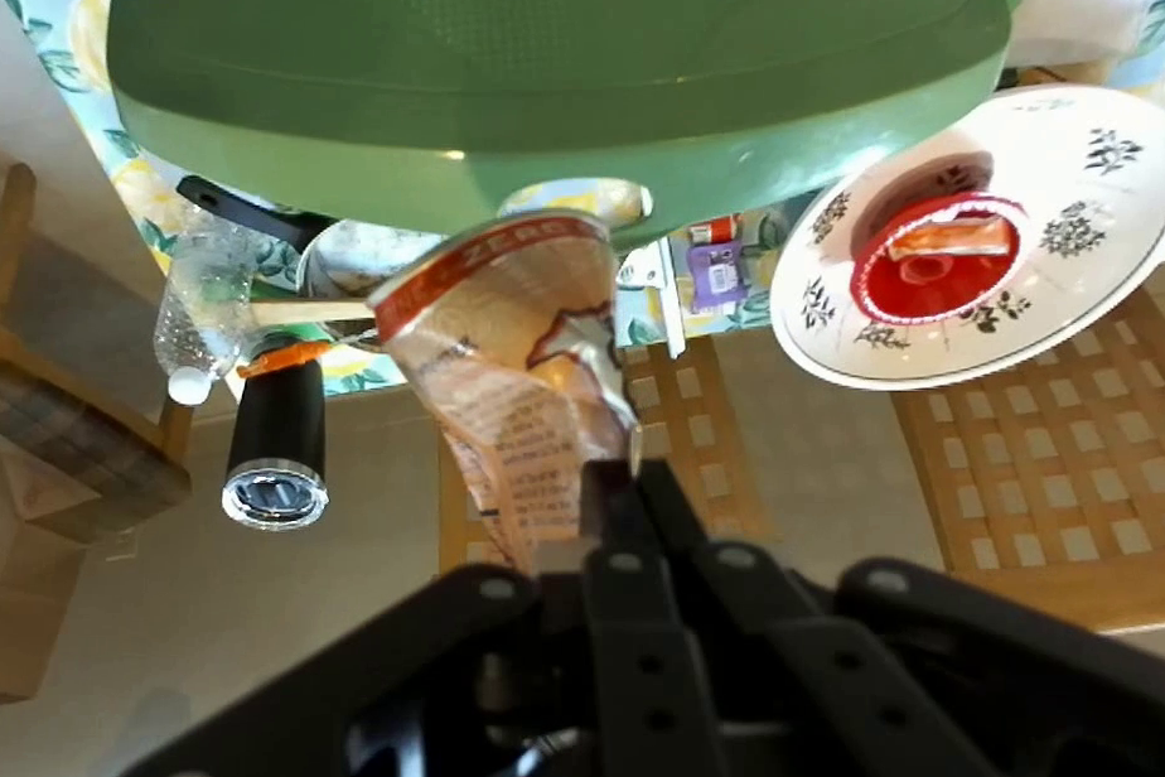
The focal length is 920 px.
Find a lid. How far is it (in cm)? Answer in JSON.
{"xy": [550, 87], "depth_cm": 23.7}
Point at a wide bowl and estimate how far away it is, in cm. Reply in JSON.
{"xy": [1125, 183], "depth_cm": 76.9}
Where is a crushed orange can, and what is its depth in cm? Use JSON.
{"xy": [525, 377], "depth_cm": 16.7}
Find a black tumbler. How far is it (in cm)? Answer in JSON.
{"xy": [278, 426], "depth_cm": 84.5}
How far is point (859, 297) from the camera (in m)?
0.827
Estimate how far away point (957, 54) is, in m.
0.267
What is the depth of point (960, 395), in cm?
121.3
